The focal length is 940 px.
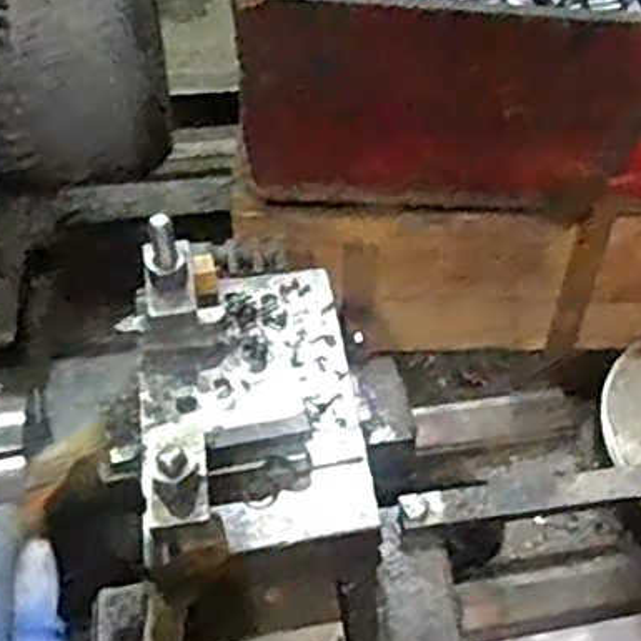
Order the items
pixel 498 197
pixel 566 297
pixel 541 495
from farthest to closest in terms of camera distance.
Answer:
pixel 566 297, pixel 498 197, pixel 541 495

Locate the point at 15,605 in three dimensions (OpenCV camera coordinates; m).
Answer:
(-0.094, 0.089, 0.312)

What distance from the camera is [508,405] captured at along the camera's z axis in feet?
1.971

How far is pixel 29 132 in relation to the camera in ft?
2.219

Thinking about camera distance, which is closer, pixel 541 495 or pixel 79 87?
pixel 541 495

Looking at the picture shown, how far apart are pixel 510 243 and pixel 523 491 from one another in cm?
22.9

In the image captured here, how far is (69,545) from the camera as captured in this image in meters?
0.615

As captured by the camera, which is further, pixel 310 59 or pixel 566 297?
pixel 566 297

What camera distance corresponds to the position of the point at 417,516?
52.1 cm

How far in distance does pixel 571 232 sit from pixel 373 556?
29.4cm

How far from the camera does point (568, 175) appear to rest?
63.4cm

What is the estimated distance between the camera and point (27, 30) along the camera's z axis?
2.142 feet

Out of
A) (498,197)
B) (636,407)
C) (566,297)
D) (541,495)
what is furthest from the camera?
(566,297)

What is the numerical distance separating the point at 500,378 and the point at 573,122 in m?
0.253

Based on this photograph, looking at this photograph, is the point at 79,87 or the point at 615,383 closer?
the point at 615,383

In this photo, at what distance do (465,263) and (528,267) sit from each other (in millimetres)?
49

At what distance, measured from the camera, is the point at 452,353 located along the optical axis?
0.793 metres

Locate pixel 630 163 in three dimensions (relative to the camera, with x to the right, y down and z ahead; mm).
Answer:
(215, -108, 632)

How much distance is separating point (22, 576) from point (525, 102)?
0.417 meters

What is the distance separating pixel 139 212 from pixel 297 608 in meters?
0.538

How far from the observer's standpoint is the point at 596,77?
0.579 m

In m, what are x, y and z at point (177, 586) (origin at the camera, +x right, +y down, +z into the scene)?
(-0.069, 0.130, 0.479)

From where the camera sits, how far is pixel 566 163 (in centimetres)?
62.7
